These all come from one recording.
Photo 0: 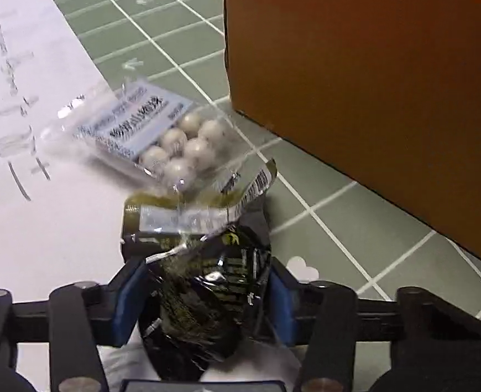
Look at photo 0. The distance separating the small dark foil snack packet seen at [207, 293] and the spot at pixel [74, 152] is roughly 138 millimetres.
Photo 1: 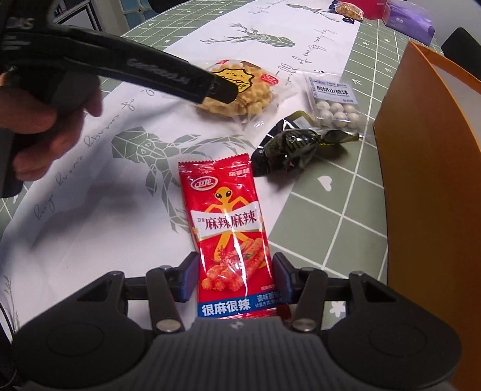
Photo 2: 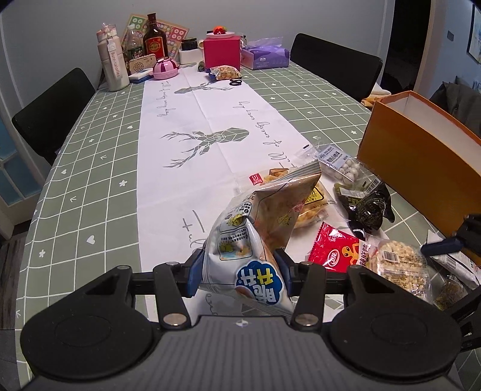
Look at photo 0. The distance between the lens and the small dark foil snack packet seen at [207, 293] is 134 millimetres.
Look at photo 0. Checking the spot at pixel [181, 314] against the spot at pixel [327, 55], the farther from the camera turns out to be the spot at pixel [327, 55].
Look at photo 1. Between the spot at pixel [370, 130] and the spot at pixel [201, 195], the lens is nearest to the spot at pixel [201, 195].
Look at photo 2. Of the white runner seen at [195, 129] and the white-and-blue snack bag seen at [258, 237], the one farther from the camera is the white runner.
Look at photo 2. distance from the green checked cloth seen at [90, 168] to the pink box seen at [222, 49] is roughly 540 millimetres
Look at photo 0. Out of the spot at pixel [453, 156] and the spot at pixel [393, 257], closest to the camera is the spot at pixel [453, 156].
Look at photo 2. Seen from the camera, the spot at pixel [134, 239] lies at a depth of 253 millimetres.
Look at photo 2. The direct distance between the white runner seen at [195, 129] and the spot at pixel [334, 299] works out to 365 millimetres.
